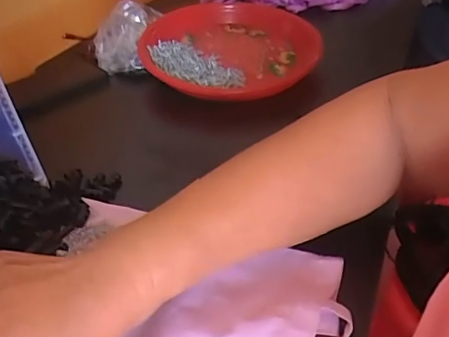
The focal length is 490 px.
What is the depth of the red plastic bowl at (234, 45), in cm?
67.0
